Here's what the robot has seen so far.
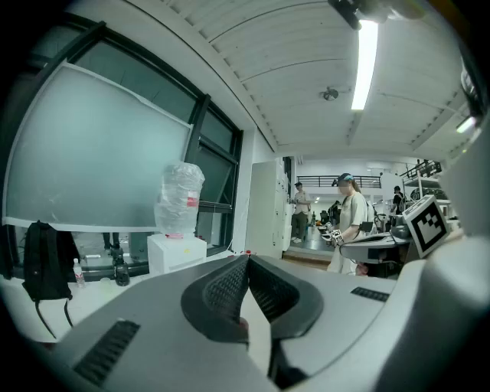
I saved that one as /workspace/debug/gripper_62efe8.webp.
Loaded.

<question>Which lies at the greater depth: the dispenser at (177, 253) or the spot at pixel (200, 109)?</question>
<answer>the spot at pixel (200, 109)</answer>
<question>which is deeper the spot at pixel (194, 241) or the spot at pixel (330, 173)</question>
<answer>the spot at pixel (330, 173)</answer>
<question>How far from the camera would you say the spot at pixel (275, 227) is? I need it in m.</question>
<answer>1.65 m</answer>
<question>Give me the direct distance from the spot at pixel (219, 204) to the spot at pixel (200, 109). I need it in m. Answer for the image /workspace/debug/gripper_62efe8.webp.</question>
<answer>1.34 m</answer>
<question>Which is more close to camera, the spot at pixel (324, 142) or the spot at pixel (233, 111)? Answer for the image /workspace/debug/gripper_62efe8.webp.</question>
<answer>the spot at pixel (233, 111)</answer>
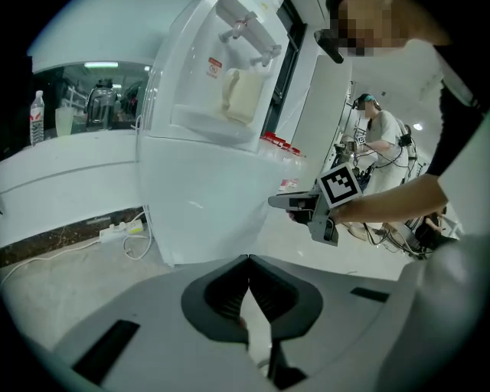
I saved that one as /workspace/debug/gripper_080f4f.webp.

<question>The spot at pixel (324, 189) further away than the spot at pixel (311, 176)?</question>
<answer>no</answer>
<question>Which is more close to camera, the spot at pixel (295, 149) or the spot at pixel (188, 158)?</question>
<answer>the spot at pixel (188, 158)</answer>
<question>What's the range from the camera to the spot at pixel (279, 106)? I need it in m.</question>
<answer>1.19 m</answer>
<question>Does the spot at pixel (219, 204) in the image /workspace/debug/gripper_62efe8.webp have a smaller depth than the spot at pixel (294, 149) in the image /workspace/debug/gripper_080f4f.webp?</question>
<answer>no</answer>
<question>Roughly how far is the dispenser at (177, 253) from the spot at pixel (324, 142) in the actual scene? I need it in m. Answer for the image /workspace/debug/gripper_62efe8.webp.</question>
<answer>3.54 m</answer>
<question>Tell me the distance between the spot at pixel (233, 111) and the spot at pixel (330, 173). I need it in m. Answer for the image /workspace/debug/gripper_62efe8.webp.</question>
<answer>6.53 m</answer>
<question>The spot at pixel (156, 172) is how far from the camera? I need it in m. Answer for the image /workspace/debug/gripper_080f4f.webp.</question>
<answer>0.17 m</answer>
